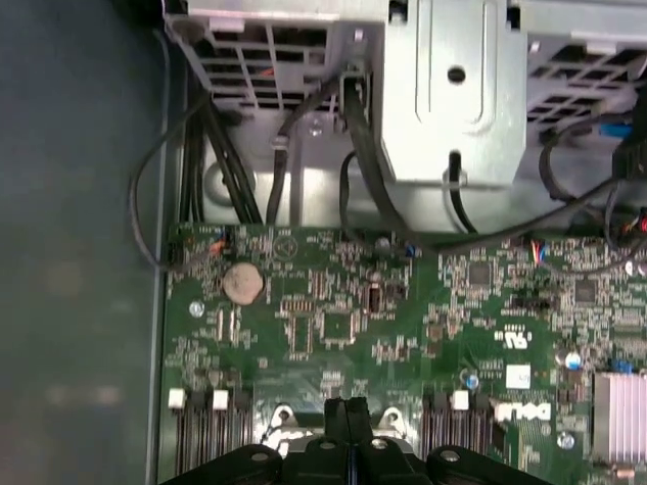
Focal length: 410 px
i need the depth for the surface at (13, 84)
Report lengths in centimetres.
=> about 10.3 cm
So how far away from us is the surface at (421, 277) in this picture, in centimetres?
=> about 21.2 cm
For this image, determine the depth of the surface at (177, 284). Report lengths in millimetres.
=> about 207 mm
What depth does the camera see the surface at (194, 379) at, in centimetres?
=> about 20.4 cm
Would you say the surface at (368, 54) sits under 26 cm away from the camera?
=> yes
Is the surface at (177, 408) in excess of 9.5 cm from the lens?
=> yes
